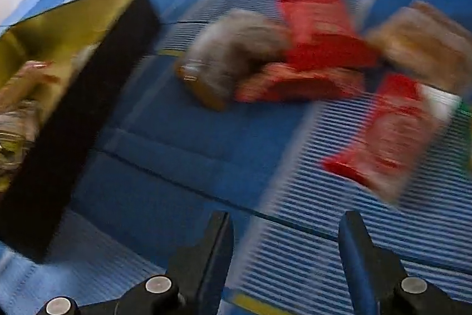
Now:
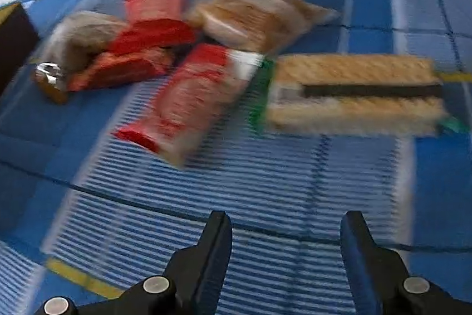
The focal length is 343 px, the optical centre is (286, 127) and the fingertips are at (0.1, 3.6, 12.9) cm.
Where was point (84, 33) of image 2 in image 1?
[249, 36]
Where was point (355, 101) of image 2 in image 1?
out of view
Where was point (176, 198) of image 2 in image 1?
[391, 238]
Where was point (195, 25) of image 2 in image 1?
[373, 48]
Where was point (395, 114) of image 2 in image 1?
out of view
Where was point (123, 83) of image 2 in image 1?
[298, 100]
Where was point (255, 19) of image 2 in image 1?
[442, 55]
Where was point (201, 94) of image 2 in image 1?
[408, 132]
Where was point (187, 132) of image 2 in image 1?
[400, 172]
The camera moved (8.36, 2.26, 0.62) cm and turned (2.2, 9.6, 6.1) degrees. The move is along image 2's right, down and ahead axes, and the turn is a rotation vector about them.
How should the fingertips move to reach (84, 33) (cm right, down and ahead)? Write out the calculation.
In image 1: (249, 36)
Lens distortion: too large to triangulate
Depth ≈ 22.5 cm
Right of the camera ≈ -15.7 cm
Down from the camera ≈ -7.3 cm
From the fingertips = (right, down, depth) − fingertips = (-15.7, -7.3, 22.5) − (0.1, 3.6, 12.9) = (-15.8, -10.9, 9.6) cm
Between the fingers? no
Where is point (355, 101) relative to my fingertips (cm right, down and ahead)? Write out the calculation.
In image 1: out of view, so can't triangulate
Depth ≈ 16.4 cm
Right of the camera = (x − centre x) × depth ÷ focal length = (355 − 286) × 16.4 ÷ 343 = 3.3 cm
Down from the camera = (y − centre y) × depth ÷ focal length = (101 − 127) × 16.4 ÷ 343 = -1.2 cm
From the fingertips = (right, down, depth) − fingertips = (3.3, -1.2, 16.4) − (0.1, 3.6, 12.9) = (3.2, -4.8, 3.5) cm
Between the fingers? no
